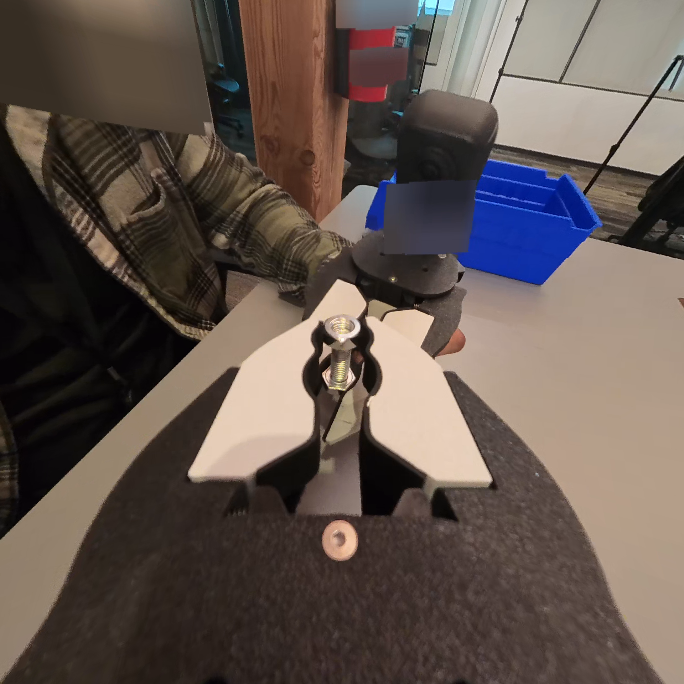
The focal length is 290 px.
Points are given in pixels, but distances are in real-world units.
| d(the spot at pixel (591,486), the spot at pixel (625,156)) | 5.282 m |
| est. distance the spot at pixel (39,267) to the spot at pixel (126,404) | 0.149 m |
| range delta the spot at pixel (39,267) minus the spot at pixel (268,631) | 0.198 m |
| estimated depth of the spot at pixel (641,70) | 3.125 m |
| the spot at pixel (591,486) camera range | 0.241 m |
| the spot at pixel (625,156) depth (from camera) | 3.567 m |
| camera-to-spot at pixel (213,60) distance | 3.189 m |
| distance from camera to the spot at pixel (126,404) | 0.309 m |
